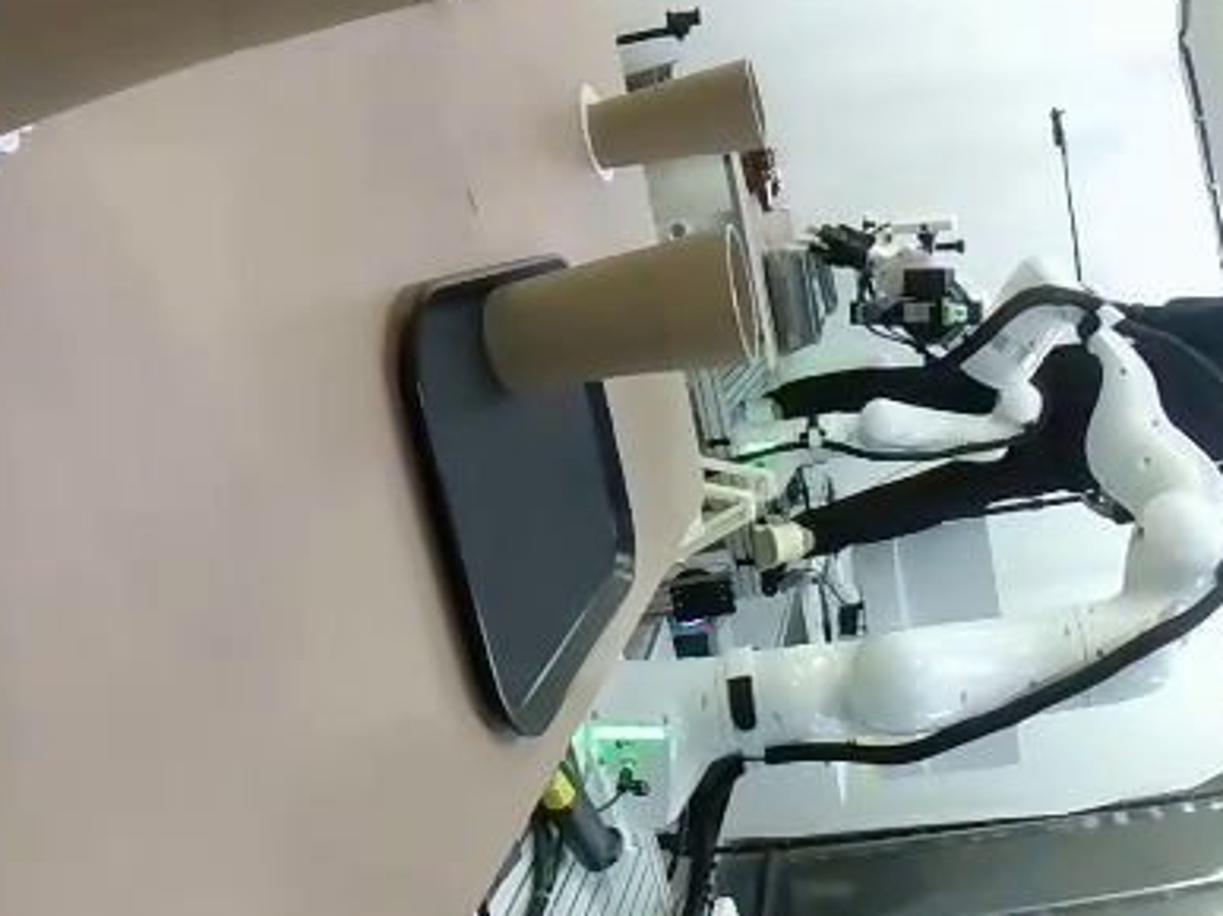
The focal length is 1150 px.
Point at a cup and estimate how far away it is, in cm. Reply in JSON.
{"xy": [655, 307], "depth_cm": 62.8}
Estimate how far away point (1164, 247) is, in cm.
295.6
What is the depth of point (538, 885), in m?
1.022
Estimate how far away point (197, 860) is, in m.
0.346
